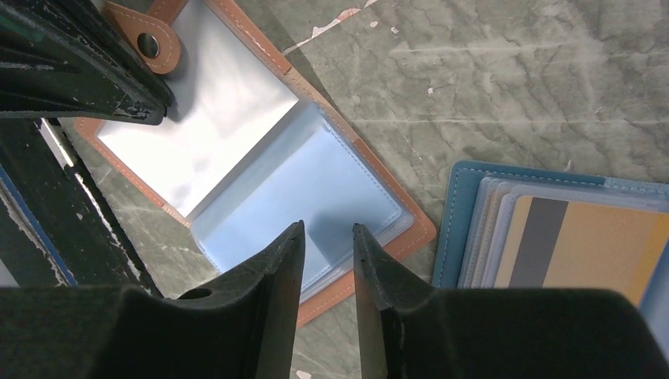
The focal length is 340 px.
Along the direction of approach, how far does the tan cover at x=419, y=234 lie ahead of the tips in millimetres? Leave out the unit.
6
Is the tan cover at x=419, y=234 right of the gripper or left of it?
right
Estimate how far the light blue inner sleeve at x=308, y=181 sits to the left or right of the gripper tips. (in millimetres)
left by 9
